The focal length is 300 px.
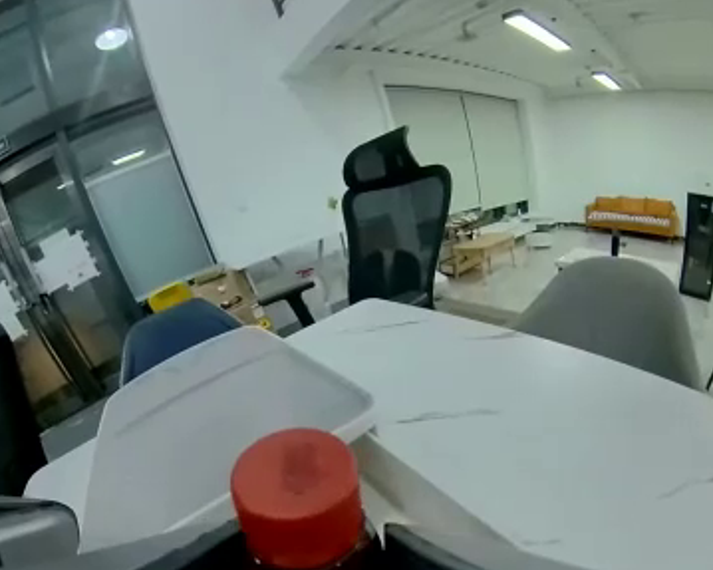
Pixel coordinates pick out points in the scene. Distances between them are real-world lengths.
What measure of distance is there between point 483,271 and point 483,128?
2.322 metres

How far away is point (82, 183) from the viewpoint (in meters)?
2.070

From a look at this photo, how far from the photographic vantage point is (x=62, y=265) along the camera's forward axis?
6.653ft

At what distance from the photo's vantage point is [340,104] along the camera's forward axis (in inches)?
121.36

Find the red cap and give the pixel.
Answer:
(298, 481)

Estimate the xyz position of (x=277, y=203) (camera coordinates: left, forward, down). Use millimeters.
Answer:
(717, 2824, -778)

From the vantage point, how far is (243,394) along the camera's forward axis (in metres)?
0.205

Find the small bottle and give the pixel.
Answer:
(298, 549)

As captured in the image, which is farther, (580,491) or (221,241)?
(221,241)

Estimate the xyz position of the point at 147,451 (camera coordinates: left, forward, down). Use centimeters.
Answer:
(14.6, 15.6, 10.8)

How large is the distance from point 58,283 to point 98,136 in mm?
1368

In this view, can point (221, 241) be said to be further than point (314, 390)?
Yes

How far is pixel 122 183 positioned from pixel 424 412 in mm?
3162

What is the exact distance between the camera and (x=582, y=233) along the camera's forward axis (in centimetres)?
479.9

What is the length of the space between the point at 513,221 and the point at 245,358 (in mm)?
5453

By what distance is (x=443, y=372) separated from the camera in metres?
0.304

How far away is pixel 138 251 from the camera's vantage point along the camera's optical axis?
2437 millimetres

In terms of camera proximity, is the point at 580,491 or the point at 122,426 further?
the point at 122,426

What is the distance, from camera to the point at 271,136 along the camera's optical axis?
107.85 inches
